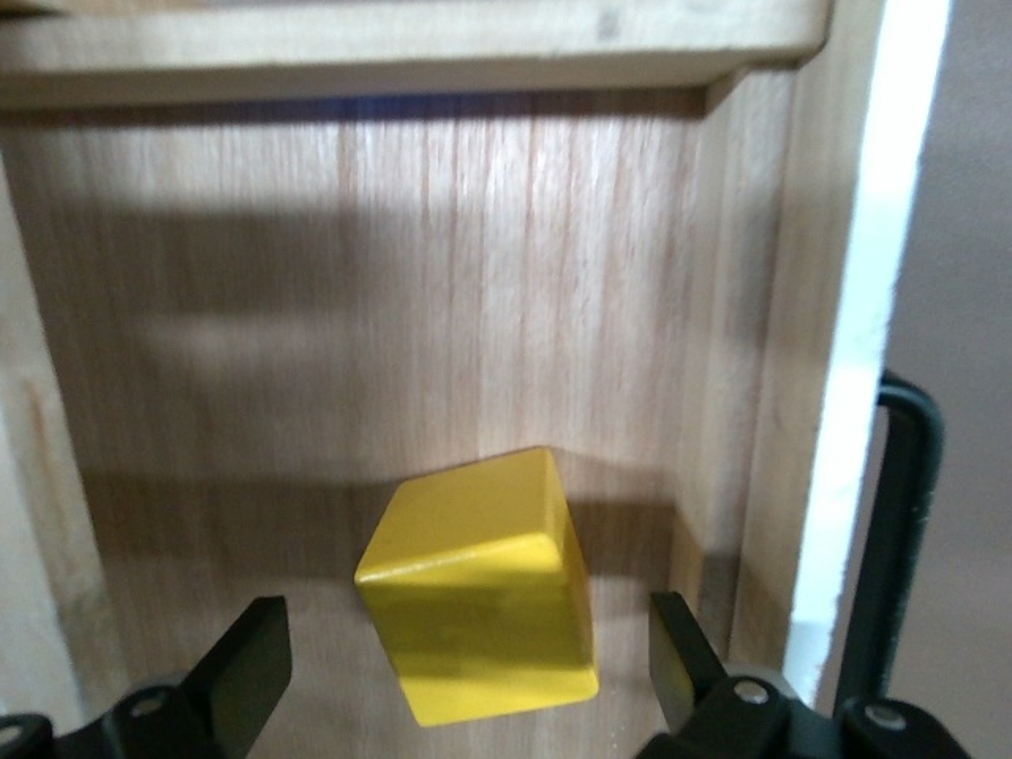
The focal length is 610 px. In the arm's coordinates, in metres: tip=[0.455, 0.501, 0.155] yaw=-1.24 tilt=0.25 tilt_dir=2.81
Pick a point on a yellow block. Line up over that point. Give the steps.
Yellow block: pixel (483, 587)
Spot straight below the gripper: (469, 604)
Error right in the picture ≈ 0.007 m
Error up in the picture ≈ 0.018 m
Picture right, in the arm's axes = (cos(yaw), sin(yaw)) = (cos(-1.24), sin(-1.24)) = (0.325, -0.946)
Picture up, in the arm's axes = (-sin(yaw), cos(yaw)) = (0.946, 0.325)
Move = error right · picture right + error up · picture up = 0.007 · (0.325, -0.946) + 0.018 · (0.946, 0.325) = (0.019, -0.001) m
Target = tip + move = (0.455, 0.501) + (0.019, -0.001) = (0.474, 0.500) m
Distance to move = √(0.019² + (-0.001)²) = 0.019 m
Lined up already (within 0.02 m)? 0.019 < 0.02, so yes
